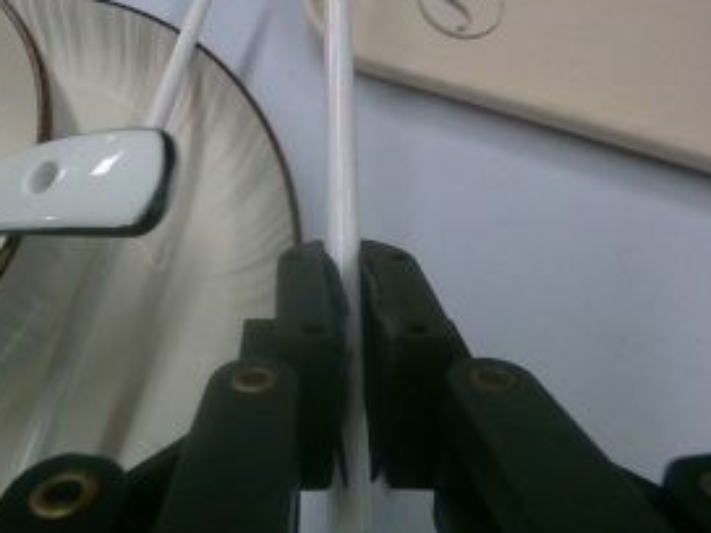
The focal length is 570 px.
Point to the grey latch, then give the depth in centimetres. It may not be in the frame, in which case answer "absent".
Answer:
absent
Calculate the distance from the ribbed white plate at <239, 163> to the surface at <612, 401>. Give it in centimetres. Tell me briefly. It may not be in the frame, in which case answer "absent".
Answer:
Around 11.9 cm, point to point.
